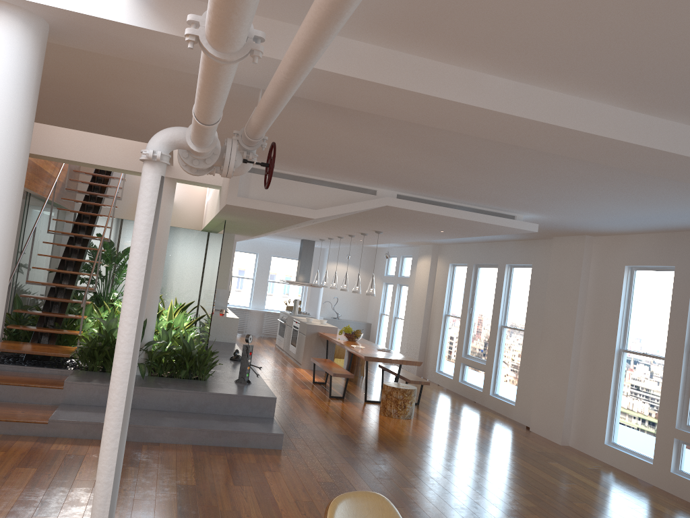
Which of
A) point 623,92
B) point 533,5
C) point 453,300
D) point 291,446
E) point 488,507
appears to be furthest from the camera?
point 453,300

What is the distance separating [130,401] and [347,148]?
8.44 feet

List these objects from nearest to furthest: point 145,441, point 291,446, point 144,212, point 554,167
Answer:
point 144,212
point 554,167
point 145,441
point 291,446

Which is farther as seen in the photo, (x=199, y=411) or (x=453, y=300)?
(x=453, y=300)

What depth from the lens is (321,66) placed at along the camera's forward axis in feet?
8.99

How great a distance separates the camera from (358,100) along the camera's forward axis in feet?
10.3

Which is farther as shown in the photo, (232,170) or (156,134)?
(232,170)

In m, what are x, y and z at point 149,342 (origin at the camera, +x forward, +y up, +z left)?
(6.44, -0.90, 2.11)

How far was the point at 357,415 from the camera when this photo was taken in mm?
7721

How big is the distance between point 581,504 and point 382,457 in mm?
1864

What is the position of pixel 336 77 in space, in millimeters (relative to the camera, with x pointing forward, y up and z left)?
(2826, 856, 40)

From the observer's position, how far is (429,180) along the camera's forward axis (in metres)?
5.47

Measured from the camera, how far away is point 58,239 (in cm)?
999

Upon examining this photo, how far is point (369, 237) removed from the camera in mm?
10375

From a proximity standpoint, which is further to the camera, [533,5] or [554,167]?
[554,167]

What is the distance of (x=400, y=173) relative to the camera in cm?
531

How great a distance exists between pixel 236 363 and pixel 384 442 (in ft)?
8.78

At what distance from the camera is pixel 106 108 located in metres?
4.38

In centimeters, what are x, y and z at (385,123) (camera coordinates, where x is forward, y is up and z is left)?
(379, 86, -25)

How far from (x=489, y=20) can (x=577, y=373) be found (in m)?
6.28

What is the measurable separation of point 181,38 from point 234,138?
2.83ft

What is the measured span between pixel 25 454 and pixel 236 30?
4.52m

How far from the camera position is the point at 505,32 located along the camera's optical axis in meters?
2.50
